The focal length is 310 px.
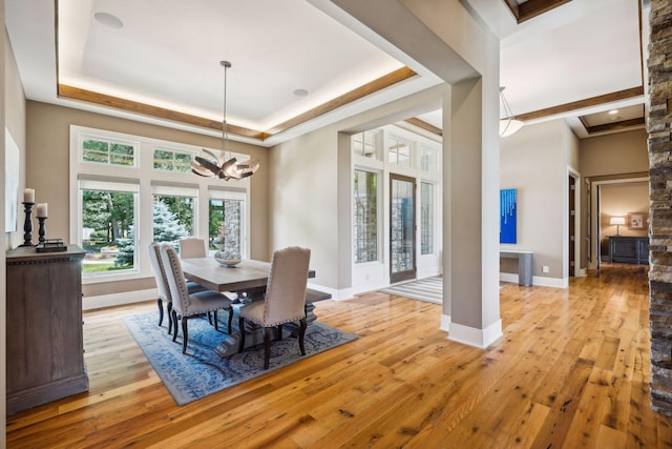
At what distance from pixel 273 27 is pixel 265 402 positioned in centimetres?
314

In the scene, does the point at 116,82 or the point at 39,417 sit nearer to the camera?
the point at 39,417

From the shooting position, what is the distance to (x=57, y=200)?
4.19m

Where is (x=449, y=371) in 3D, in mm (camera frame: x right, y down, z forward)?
(914, 1180, 2520)

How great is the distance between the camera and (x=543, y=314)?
402 centimetres

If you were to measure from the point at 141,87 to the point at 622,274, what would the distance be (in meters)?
9.95

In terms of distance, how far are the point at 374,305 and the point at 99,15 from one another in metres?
4.36

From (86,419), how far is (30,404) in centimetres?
46

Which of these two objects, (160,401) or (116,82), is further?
(116,82)

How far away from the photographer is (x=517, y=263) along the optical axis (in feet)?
20.4

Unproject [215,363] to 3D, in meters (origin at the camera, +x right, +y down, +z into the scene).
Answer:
(-1.03, 1.19, 2.70)

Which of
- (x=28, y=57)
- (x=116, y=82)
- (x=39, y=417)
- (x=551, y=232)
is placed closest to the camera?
(x=39, y=417)

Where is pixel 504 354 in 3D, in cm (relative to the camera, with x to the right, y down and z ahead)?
(151, 117, 282)

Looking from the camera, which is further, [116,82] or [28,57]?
[116,82]

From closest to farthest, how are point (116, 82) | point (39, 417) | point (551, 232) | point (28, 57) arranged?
point (39, 417) < point (28, 57) < point (116, 82) < point (551, 232)

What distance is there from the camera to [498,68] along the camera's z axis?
3152mm

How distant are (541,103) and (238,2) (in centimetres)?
497

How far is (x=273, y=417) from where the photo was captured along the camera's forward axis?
6.39ft

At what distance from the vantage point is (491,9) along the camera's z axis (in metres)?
2.67

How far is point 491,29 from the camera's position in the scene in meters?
2.93

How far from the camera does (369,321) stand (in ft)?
12.6

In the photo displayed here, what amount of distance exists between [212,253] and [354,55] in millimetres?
4063

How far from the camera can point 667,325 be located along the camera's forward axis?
1.93 meters
